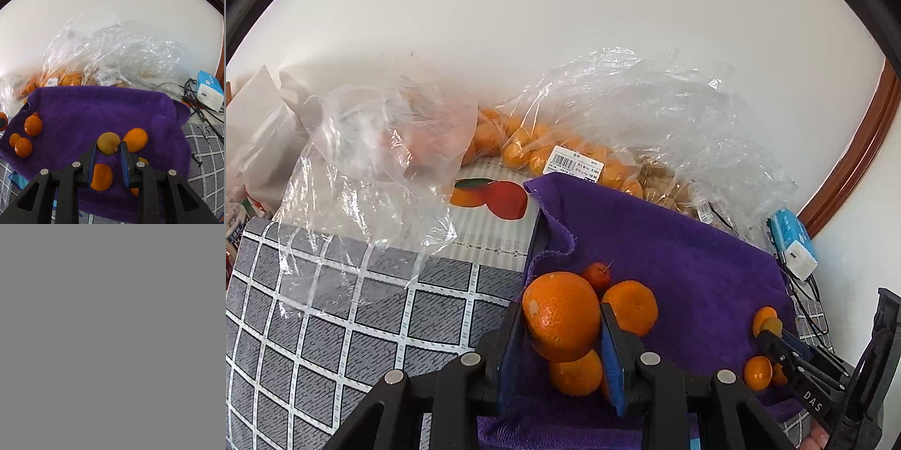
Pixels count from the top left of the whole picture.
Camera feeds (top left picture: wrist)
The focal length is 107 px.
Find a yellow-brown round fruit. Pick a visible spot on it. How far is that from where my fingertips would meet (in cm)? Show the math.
Where the fingertips would meet: pixel (109, 146), depth ≈ 12.9 cm
Yellow-brown round fruit: pixel (108, 146), depth ≈ 10.6 cm
Ahead = object depth − fingertip depth = 10.6 − 12.9 = -2.3 cm
Right of the fingertips ≈ -0.1 cm
Down from the fingertips ≈ -0.7 cm
Distance = √(ahead² + right² + down²) = √((-2.3)² + (-0.1)² + (-0.7)²) = 2.4 cm
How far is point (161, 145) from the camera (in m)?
0.139
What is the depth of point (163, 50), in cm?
18.2
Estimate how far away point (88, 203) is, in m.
0.101
